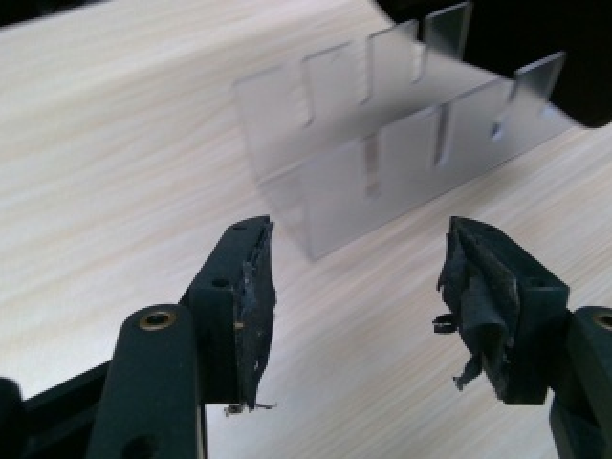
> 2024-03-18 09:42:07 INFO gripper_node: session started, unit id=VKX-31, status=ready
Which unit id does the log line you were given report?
The log line reports the unit id VKX-31.
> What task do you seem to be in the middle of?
I seem to be holding my open gripper near a clear slotted rack, perhaps to pick something up or place something, but the exact task isn't clear.
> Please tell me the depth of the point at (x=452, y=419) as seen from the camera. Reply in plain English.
By my estimate, the point at (x=452, y=419) is 16.6 cm from the camera.
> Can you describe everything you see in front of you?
My two black gripper fingers are open in the foreground, with worn, torn material on their inner faces. Beyond them, a clear plastic rack with slots cut into its upright sides rests on a pale, wood-grained surface. Dark areas show at the top of the view.
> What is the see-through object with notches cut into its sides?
A clear plastic slotted rack
